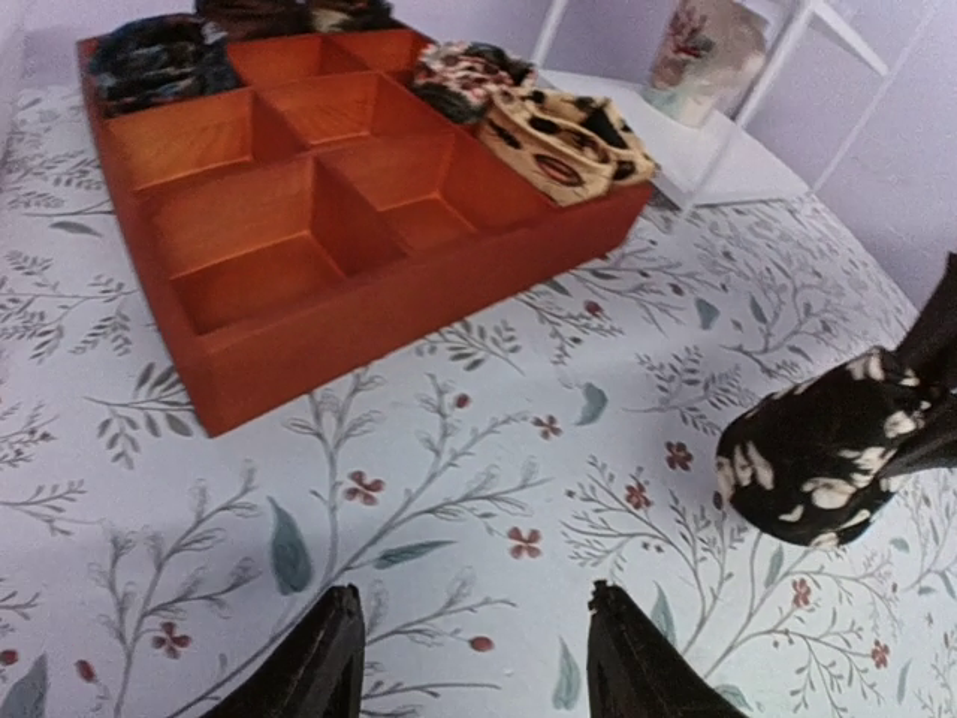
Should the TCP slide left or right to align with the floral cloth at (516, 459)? right
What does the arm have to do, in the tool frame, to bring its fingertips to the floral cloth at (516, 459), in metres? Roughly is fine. right by 0.02 metres; down by 0.04 metres; forward by 0.10 metres
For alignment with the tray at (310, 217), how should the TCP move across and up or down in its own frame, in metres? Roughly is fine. left by 0.08 metres; up by 0.04 metres
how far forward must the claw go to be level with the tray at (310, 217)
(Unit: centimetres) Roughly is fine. 18 centimetres
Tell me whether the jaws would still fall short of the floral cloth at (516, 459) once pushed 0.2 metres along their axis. no
